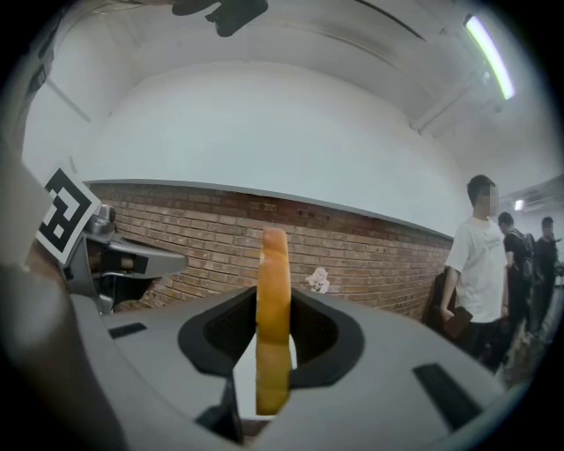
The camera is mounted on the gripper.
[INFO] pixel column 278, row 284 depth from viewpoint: 93mm.
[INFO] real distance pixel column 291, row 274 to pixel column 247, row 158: 712mm.
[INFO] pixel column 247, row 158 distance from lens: 681mm.
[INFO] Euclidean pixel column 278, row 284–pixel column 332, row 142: 984mm.
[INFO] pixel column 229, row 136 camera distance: 682mm.
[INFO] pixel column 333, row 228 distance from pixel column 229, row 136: 868mm.
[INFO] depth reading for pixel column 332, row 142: 784mm.
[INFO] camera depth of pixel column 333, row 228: 836mm.
